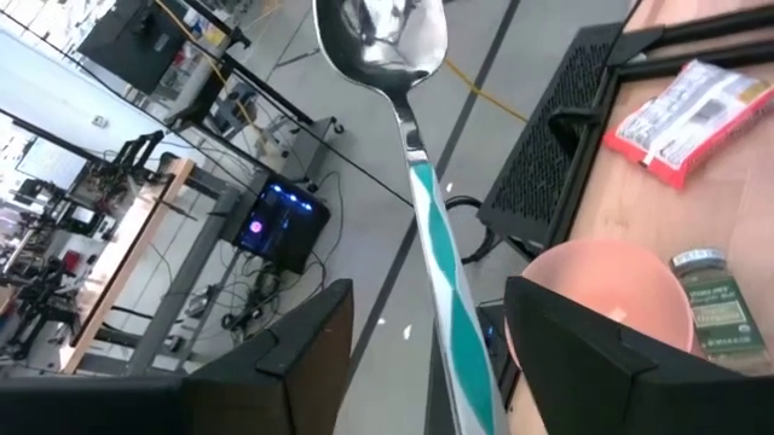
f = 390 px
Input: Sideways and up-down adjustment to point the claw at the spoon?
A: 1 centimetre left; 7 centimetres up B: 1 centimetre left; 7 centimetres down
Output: A
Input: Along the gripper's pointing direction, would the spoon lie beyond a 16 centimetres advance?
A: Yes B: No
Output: B
